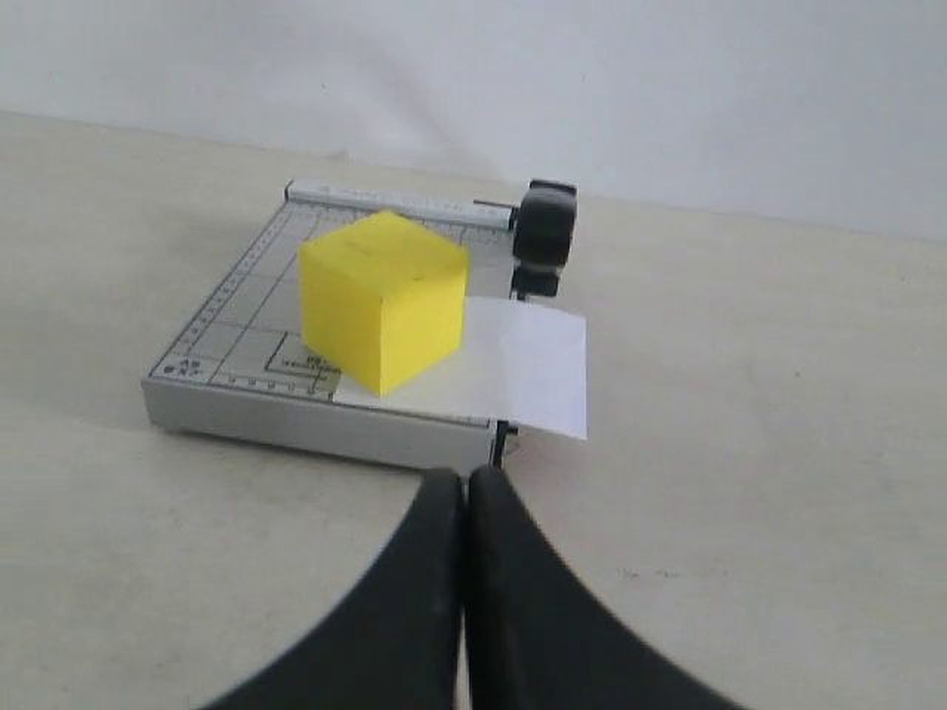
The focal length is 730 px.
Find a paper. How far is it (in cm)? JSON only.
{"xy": [518, 366], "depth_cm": 39.4}
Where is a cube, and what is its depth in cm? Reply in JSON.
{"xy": [382, 281], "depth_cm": 34.1}
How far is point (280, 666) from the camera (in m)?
0.066
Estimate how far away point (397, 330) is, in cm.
35.0
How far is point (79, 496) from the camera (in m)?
0.351
